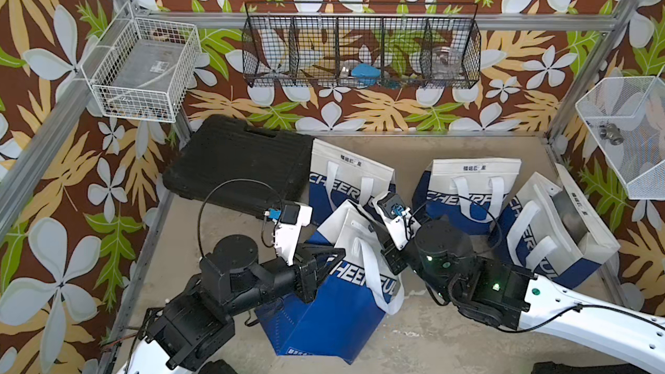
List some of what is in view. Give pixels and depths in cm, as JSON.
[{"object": "black wire basket", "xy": [340, 44], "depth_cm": 99.2}, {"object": "blue object in basket", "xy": [366, 73], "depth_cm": 96.4}, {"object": "black plastic tool case", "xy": [228, 164], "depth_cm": 105.2}, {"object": "white wire basket", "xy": [138, 66], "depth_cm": 87.1}, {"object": "white mesh basket", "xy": [659, 142], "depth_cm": 83.5}, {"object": "small dark object in mesh basket", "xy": [611, 132], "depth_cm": 86.5}]
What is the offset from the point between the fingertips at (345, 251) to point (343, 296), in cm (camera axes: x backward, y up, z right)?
-1.8, -8.2, -0.4
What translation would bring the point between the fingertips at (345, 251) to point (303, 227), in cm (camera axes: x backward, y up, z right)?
6.0, 4.8, -6.2
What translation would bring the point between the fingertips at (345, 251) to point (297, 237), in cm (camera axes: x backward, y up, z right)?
6.7, 3.5, -7.1
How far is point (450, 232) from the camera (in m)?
0.520
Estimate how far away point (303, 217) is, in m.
0.577
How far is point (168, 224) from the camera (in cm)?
103.9
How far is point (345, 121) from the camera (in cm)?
124.6
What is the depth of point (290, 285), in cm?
56.9
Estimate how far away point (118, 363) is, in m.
0.814
